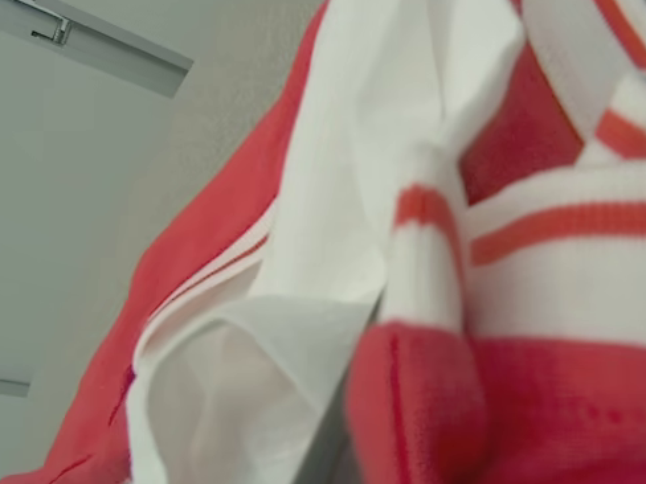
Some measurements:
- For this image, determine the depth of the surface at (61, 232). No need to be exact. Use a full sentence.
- The range from the camera to the surface at (61, 232) is 104 cm.
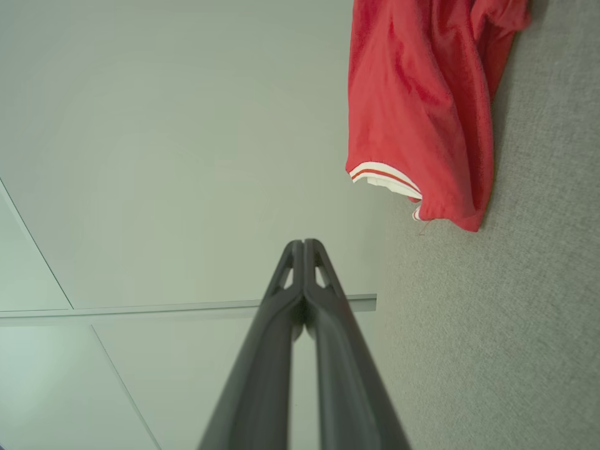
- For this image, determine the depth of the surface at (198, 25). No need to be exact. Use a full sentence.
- The range from the camera to the surface at (198, 25) is 55 cm.
